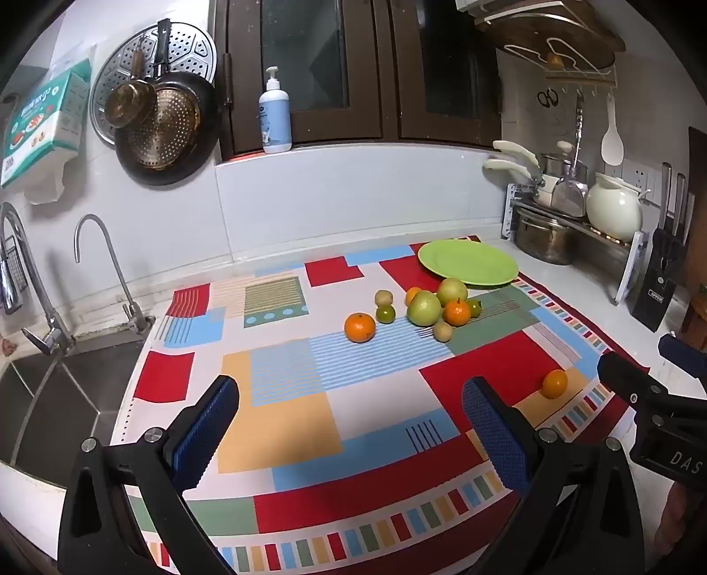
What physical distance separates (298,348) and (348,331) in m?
0.073

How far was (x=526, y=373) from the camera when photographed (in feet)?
0.928

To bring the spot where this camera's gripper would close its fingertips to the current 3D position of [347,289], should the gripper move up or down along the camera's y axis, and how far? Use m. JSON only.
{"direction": "up", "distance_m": 0.054}

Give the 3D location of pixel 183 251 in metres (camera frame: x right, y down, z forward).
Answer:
(-0.349, -0.102, 0.486)

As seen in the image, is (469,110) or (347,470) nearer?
(347,470)

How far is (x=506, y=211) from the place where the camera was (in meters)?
0.636

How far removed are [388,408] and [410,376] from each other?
0.054 m

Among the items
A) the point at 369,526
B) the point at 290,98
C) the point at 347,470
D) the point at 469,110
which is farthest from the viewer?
the point at 469,110

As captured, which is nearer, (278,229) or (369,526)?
(369,526)

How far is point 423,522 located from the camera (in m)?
0.161

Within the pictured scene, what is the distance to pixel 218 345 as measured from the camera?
0.369 m

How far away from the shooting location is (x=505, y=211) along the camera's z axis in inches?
25.26

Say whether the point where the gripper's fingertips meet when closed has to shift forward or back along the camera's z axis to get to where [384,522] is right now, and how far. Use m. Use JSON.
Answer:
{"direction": "forward", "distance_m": 0.035}

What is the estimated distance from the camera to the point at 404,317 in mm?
407

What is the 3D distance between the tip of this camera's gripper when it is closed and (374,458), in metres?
0.145

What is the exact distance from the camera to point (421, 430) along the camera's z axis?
242mm

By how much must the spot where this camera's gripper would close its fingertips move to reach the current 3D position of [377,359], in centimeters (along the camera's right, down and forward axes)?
(3.4, 3.9, 20.3)

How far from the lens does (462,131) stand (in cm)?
58.6

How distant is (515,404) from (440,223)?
1.622 feet

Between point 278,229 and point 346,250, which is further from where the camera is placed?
point 346,250

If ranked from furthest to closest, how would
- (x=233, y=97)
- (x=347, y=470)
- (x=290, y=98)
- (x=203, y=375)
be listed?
1. (x=290, y=98)
2. (x=233, y=97)
3. (x=203, y=375)
4. (x=347, y=470)

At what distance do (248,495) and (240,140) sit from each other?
601mm

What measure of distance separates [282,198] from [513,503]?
585mm

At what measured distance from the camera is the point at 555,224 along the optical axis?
0.493 metres

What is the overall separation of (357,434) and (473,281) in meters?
0.350

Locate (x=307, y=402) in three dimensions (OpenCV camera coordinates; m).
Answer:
(-0.047, 0.112, 0.282)

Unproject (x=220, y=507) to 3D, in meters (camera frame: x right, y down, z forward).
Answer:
(-0.117, 0.186, 0.171)
